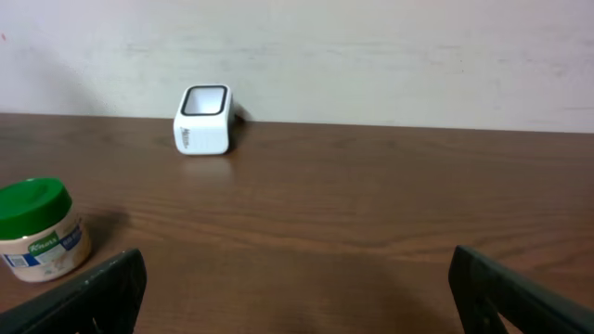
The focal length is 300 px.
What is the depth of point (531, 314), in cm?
6.4
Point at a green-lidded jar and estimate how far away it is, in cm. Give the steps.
Position in the image: (44, 237)
Endpoints: (22, 181), (54, 277)
Apparent size = sqrt((54 - 22)**2 + (277 - 181)**2) = 101 px
Real size ~ 9.9 cm
Depth = focal length * real size / apparent size = 300 * 9.9 / 101 = 29.4 cm
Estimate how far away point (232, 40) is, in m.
0.55
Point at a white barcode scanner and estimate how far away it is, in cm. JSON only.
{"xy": [205, 116], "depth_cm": 48.1}
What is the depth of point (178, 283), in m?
0.29
